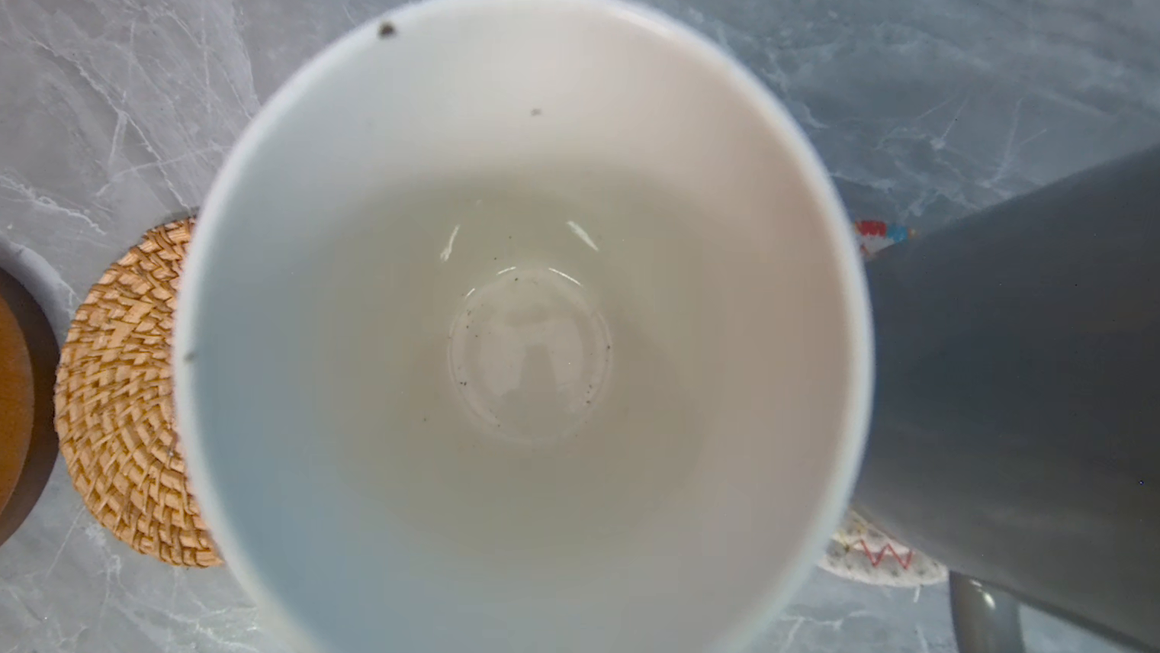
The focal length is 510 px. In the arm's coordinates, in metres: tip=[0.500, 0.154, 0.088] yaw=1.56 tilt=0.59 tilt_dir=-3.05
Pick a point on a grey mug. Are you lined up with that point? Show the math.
Grey mug: pixel (1083, 387)
Where the gripper would land: (508, 609)
Error right in the image: about 0.077 m
Error up in the image: about 0.038 m
Image right, in the arm's axes = (cos(yaw), sin(yaw)) = (cos(1.56), sin(1.56)) = (0.011, 1.000)
Image up, in the arm's axes = (-sin(yaw), cos(yaw)) = (-1.000, 0.011)
Move = error right * image right + error up * image up = 0.077 * (0.011, 1.000) + 0.038 * (-1.000, 0.011) = (-0.037, 0.077) m
Target = tip + move = (0.500, 0.154) + (-0.037, 0.077) = (0.463, 0.231) m
Length of the move = sqrt((-0.037)^2 + 0.077^2) = 0.085 m
Lined up (within 0.02 m)? 0.085 >= 0.02, so no
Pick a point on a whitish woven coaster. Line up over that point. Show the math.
Whitish woven coaster: pixel (885, 558)
Where the gripper would land: (508, 609)
Error right in the image: about 0.109 m
Error up in the image: about -0.011 m, ignoring height (the point only appears above the landing spot because of the viewpoint)
Image right, in the arm's axes = (cos(yaw), sin(yaw)) = (cos(1.56), sin(1.56)) = (0.011, 1.000)
Image up, in the arm's axes = (-sin(yaw), cos(yaw)) = (-1.000, 0.011)
Move = error right * image right + error up * image up = 0.109 * (0.011, 1.000) + (-0.011) * (-1.000, 0.011) = (0.012, 0.109) m
Target = tip + move = (0.500, 0.154) + (0.012, 0.109) = (0.512, 0.263) m
Length of the move = sqrt(0.012^2 + 0.109^2) = 0.110 m
Lined up already (within 0.02 m)? 0.110 >= 0.02, so no
